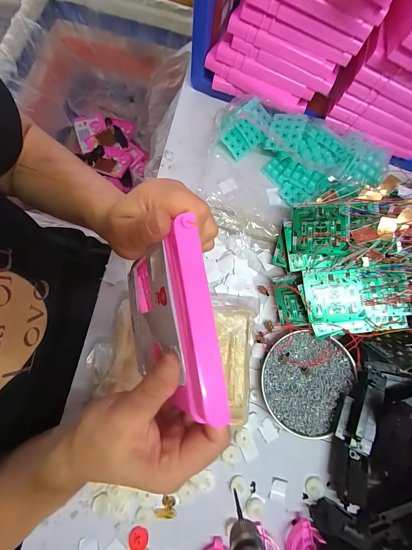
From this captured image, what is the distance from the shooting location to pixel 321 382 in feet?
1.104

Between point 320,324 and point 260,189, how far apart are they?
23.1 centimetres

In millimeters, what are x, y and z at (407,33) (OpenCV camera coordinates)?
(232, -278, 276)

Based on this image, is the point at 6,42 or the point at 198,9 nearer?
the point at 198,9

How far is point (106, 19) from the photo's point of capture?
84.6 cm

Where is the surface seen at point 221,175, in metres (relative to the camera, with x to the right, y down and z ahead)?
(0.026, -0.164, 0.395)

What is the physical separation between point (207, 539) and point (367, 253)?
0.419 m

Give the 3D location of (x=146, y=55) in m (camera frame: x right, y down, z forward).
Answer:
(-0.230, -0.845, 0.924)

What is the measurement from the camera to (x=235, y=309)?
327 millimetres

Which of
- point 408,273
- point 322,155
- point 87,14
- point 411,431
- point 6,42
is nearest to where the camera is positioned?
point 411,431

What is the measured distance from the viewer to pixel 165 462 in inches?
6.00

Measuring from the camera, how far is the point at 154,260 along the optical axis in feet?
0.617

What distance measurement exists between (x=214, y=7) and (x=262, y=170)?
0.229 metres

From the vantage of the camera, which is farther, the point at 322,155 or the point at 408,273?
the point at 322,155

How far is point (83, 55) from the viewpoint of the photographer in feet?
3.155

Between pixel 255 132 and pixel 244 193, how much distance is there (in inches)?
3.95

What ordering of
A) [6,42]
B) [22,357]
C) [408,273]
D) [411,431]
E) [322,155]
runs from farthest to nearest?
[6,42], [322,155], [408,273], [411,431], [22,357]

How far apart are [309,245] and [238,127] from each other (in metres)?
0.221

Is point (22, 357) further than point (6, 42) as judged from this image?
No

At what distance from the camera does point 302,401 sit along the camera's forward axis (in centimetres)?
32.9

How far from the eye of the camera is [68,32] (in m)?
0.892

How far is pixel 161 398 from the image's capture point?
153mm

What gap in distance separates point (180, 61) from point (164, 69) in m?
0.066
